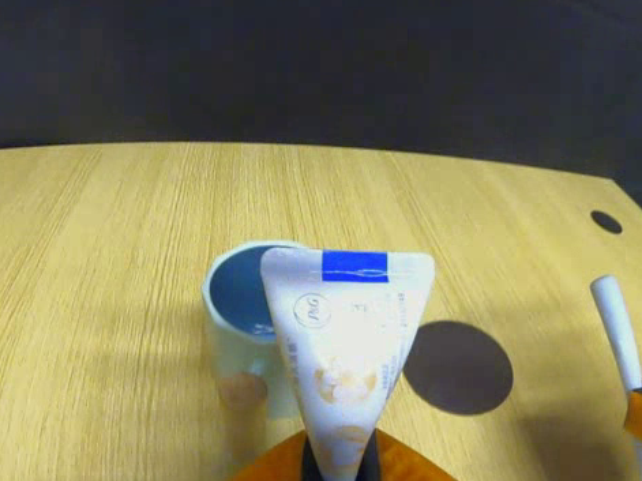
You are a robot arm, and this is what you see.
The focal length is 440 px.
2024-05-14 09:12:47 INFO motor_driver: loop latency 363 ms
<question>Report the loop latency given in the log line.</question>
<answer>363 ms</answer>
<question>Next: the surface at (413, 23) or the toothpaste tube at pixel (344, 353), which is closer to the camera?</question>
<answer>Of the surface at (413, 23) and the toothpaste tube at pixel (344, 353), the camera is closer to the toothpaste tube at pixel (344, 353).</answer>
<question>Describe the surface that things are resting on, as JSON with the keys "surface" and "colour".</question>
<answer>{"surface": "wood-grain tabletop", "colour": "light yellow-brown"}</answer>
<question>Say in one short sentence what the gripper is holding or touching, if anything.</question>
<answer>The gripper is holding a white tube with a blue stripe at its wide end.</answer>
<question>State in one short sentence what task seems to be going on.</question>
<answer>The robot seems to be moving a white tube to or from a pale cup.</answer>
